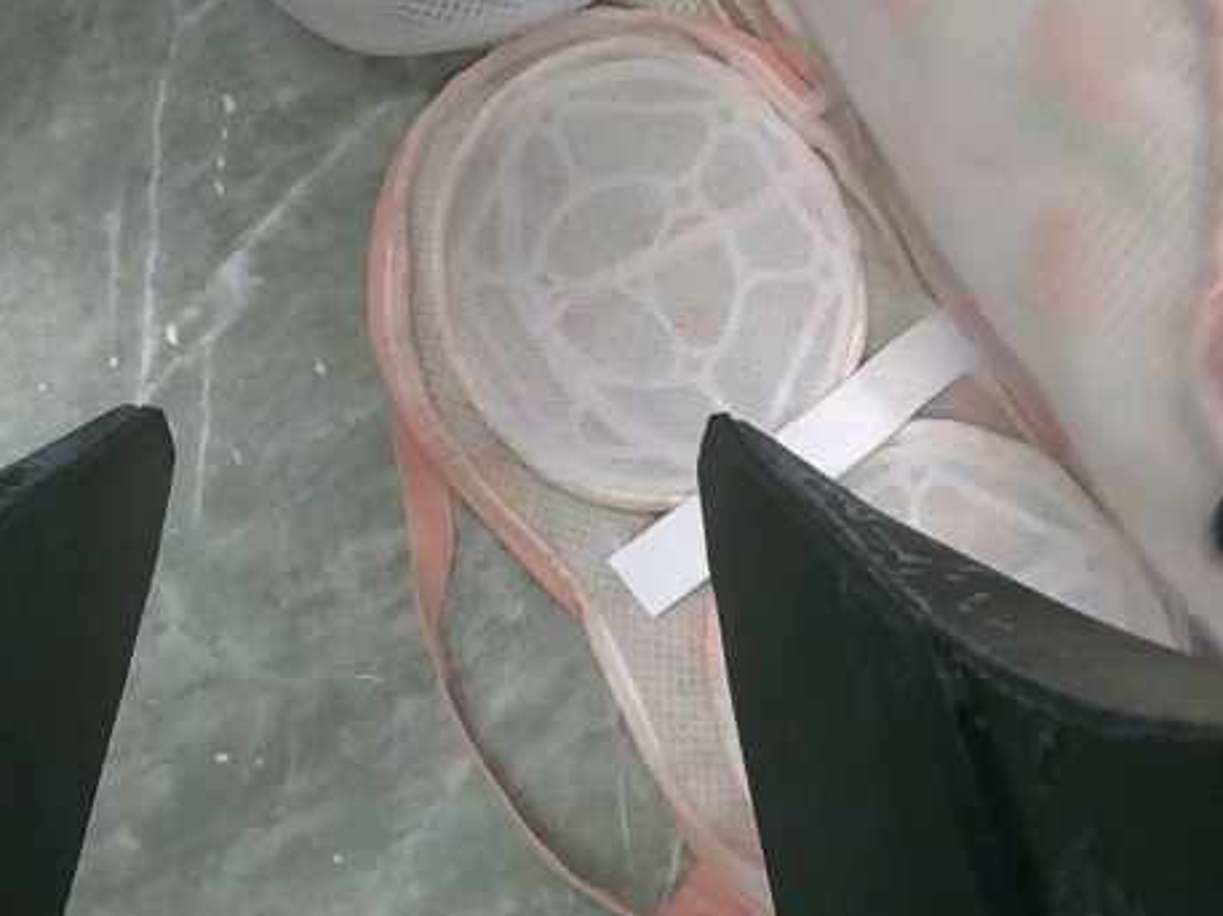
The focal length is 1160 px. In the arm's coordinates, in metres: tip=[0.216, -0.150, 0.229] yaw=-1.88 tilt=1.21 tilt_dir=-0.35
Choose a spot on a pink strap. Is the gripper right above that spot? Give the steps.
Pink strap: pixel (431, 532)
Where the gripper would land: (373, 575)
Error right in the picture ≈ 0.017 m
Error up in the picture ≈ 0.013 m
Picture right, in the arm's axes = (cos(yaw), sin(yaw)) = (cos(-1.88), sin(-1.88)) = (-0.304, -0.953)
Picture up, in the arm's axes = (-sin(yaw), cos(yaw)) = (0.953, -0.304)
Move = error right × picture right + error up × picture up = 0.017 × (-0.304, -0.953) + 0.013 × (0.953, -0.304) = (0.007, -0.020) m
Goal = tip + move = (0.216, -0.150) + (0.007, -0.020) = (0.223, -0.170) m
Length of the move = √(0.007² + (-0.020)²) = 0.021 m
Lined up (within 0.02 m)? 0.021 ≥ 0.02, so no
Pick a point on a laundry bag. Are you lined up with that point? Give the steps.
Laundry bag: pixel (903, 313)
Where the gripper would land: (373, 575)
Error right in the picture ≈ 0.173 m
Error up in the picture ≈ 0.089 m
Picture right, in the arm's axes = (cos(yaw), sin(yaw)) = (cos(-1.88), sin(-1.88)) = (-0.304, -0.953)
Picture up, in the arm's axes = (-sin(yaw), cos(yaw)) = (0.953, -0.304)
Move = error right × picture right + error up × picture up = 0.173 × (-0.304, -0.953) + 0.089 × (0.953, -0.304) = (0.032, -0.192) m
Goal = tip + move = (0.216, -0.150) + (0.032, -0.192) = (0.248, -0.342) m
Length of the move = √(0.032² + (-0.192)²) = 0.195 m
Lined up (within 0.02 m)? 0.195 ≥ 0.02, so no
